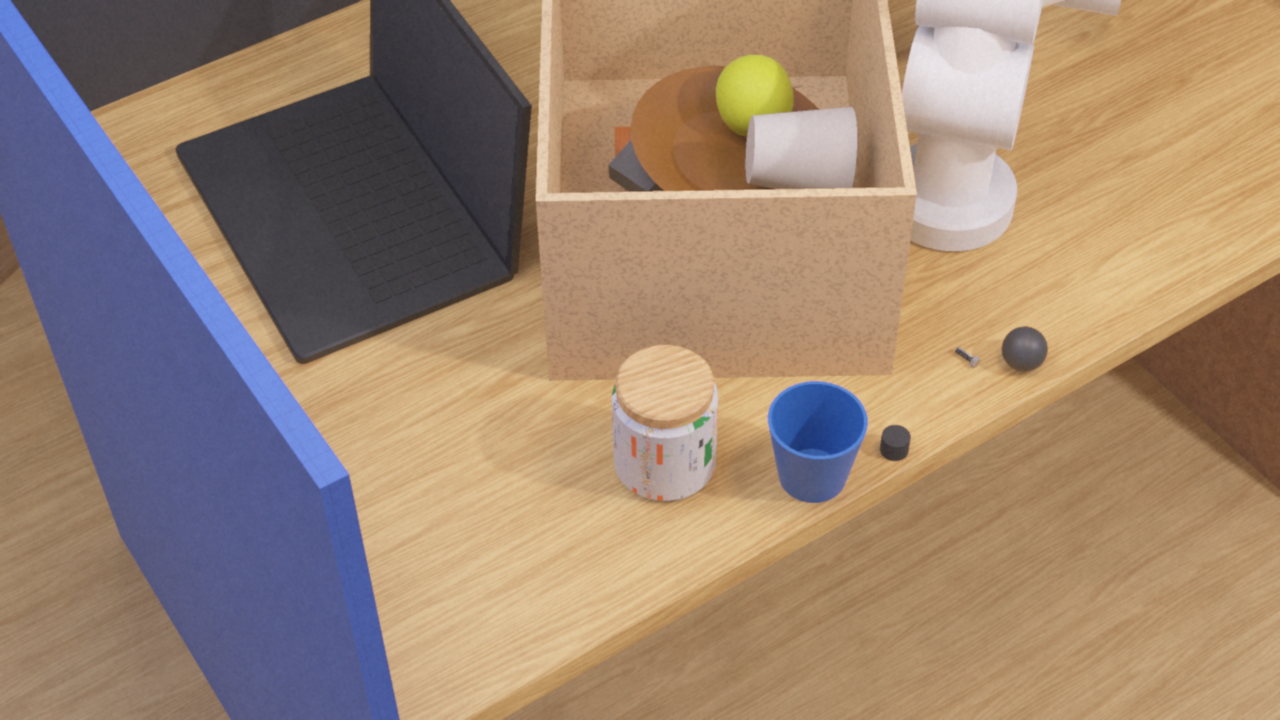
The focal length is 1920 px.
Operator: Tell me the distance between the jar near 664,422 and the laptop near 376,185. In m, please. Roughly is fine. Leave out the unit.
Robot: 0.5
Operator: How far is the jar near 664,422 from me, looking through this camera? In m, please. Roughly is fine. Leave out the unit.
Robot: 1.5
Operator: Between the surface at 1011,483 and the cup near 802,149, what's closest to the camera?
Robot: cup near 802,149
